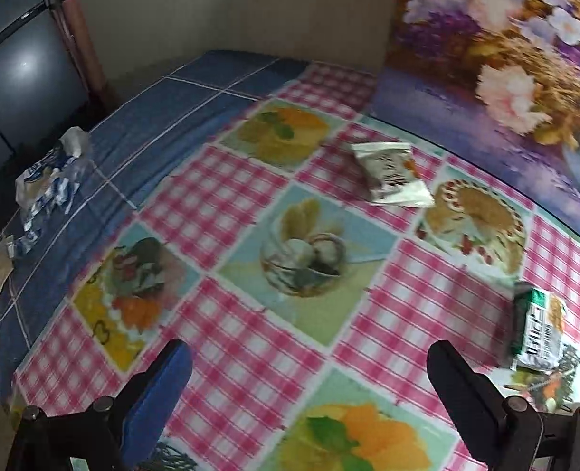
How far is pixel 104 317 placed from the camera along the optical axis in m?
0.231

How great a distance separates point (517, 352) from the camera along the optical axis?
6.09 inches

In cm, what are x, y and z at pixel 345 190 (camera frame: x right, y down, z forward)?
(5.3, -4.5, 27.9)

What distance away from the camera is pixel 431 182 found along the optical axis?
276mm

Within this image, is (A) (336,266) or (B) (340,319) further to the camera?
(A) (336,266)

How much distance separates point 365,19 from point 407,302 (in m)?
0.406

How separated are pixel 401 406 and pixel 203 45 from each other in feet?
2.488

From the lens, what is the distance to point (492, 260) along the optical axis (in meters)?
0.221

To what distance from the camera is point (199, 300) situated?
9.15 inches

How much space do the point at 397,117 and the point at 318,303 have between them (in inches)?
9.76

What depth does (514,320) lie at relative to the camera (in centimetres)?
17.9

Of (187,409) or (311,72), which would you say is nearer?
(187,409)

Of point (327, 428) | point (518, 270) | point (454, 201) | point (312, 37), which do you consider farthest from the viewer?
point (312, 37)

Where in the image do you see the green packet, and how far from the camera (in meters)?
(536, 328), 0.158 meters

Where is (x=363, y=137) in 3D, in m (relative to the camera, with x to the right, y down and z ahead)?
(0.084, -0.116, 0.321)

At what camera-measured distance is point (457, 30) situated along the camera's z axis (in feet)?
0.692

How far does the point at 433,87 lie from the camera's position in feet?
0.882

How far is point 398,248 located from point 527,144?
199 millimetres
